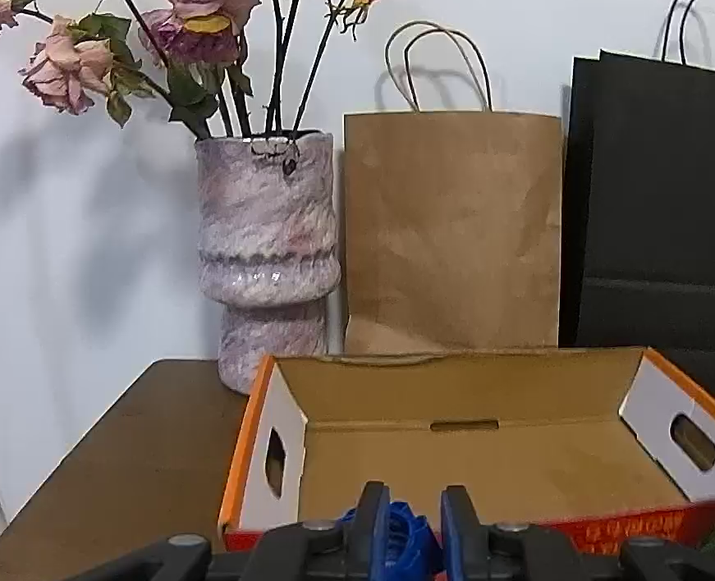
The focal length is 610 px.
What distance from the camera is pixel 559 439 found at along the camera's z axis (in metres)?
0.489

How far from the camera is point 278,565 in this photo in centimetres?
8.4

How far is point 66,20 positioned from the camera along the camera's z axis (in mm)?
413

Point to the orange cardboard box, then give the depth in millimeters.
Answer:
(688, 400), 422 millimeters

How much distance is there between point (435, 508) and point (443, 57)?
429 mm

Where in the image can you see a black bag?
(700,227)

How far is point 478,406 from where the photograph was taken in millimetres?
512

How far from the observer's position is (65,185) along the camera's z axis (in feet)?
2.179

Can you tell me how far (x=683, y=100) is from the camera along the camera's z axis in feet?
1.544

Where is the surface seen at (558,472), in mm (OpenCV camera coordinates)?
(155, 140, 443)

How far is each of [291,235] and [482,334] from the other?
0.201 m

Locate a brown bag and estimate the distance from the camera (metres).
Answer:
(454, 235), 0.563 metres

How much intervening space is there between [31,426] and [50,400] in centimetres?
6.3

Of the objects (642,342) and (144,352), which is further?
(144,352)

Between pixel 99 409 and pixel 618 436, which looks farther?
pixel 99 409

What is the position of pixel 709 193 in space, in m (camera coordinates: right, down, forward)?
(0.314, -0.095, 0.484)

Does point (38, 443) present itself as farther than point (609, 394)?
Yes

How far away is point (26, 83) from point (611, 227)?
0.496 metres

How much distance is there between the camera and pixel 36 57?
40.5cm

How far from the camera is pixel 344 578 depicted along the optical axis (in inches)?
3.48
